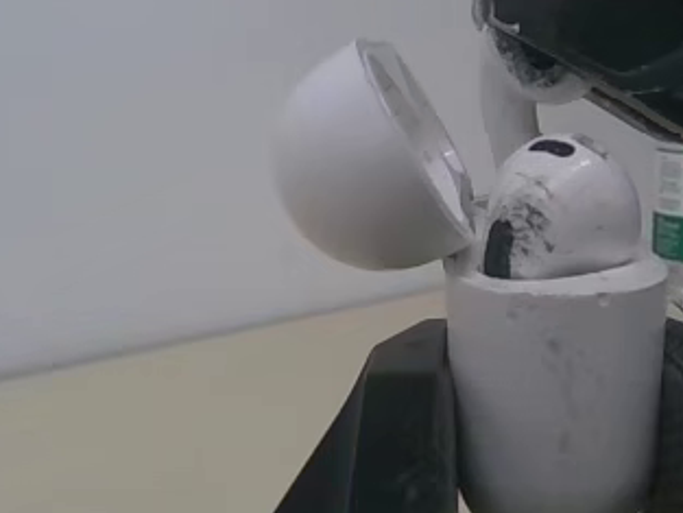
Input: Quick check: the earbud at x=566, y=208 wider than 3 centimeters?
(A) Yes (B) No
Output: (B) No
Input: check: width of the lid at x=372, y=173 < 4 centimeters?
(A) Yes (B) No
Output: (A) Yes
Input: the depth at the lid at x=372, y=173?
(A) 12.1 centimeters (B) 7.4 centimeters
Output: (B) 7.4 centimeters
